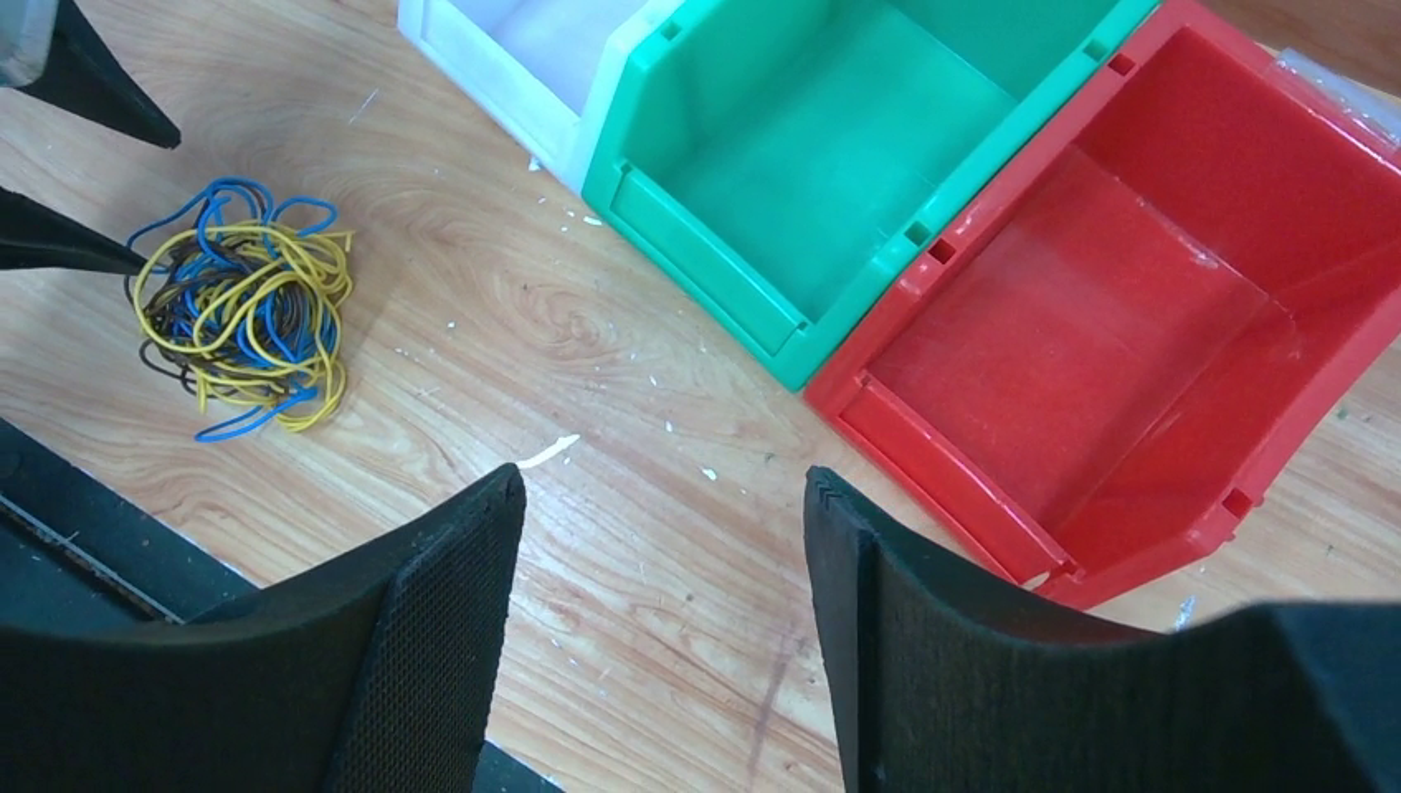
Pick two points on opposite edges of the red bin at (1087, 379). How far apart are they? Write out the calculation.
Actual size ≈ 18.1 cm
Edge pixels: (952, 529), (1339, 106)
Size in the image = √((1339 - 952)² + (529 - 106)²) = 573 px
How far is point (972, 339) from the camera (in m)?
0.295
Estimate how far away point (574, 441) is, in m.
0.304
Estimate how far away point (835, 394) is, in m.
0.258
